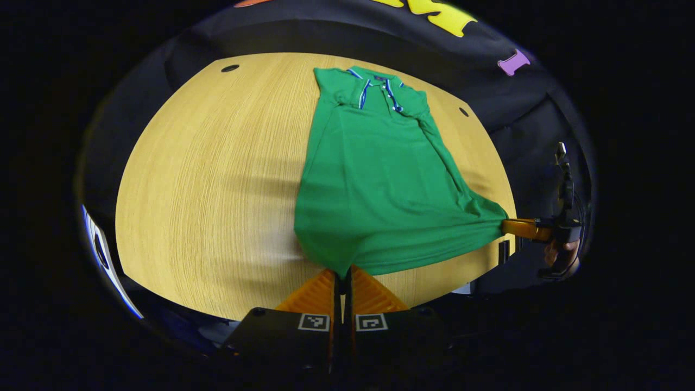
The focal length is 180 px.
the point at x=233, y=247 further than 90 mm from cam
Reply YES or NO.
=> YES.
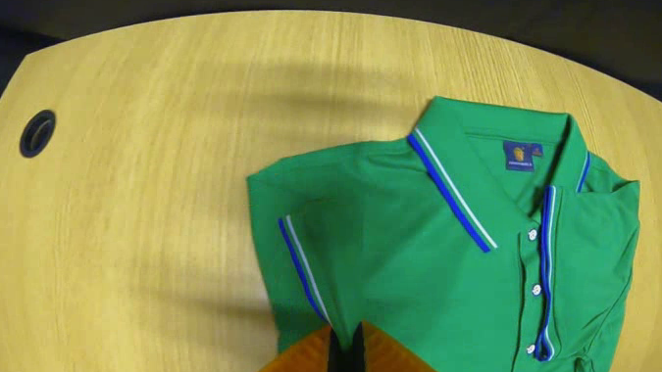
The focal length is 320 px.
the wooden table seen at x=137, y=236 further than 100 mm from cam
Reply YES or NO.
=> YES.
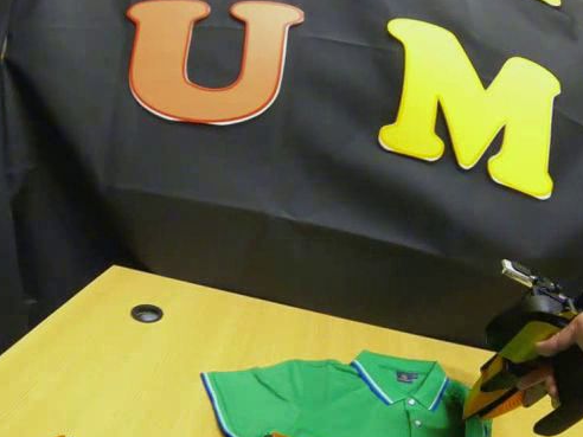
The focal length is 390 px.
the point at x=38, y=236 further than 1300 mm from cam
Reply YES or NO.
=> NO.
